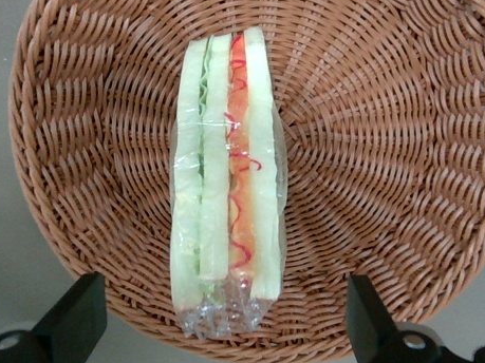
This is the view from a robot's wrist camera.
Prompt: For someone facing the lens head-on, which arm, right or left, could reach the basket at <415, 102> without crossing their body?
Response: left

Prompt: In standard image coordinates, is the x value of the basket at <415, 102> greater than half the image width?
Response: yes

